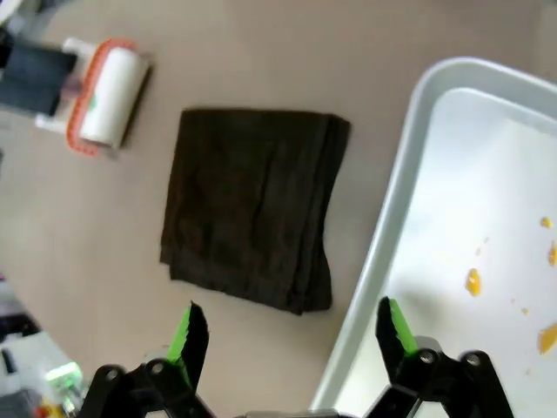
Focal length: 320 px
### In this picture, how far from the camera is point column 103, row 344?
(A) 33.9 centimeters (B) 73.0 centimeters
A

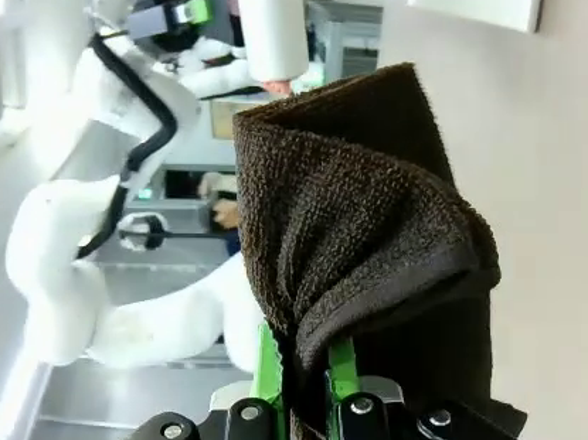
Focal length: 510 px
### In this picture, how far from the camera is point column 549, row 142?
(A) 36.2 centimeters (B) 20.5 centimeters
A

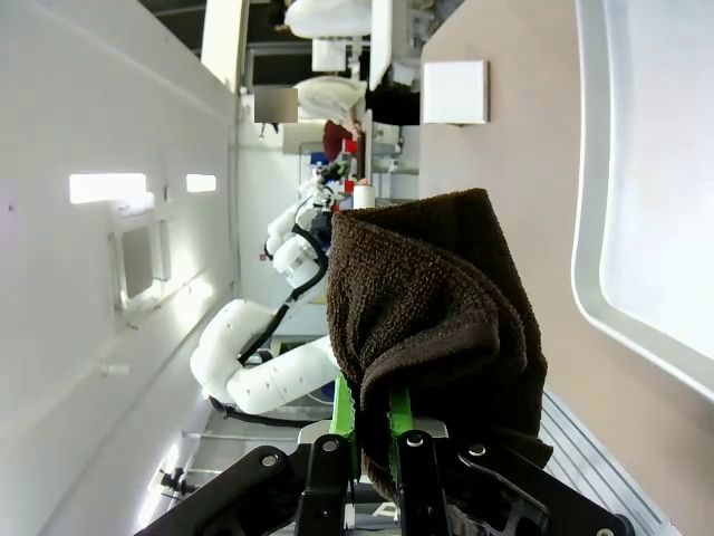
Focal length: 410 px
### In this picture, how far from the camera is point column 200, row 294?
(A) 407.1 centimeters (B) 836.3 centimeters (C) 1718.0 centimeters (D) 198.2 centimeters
A

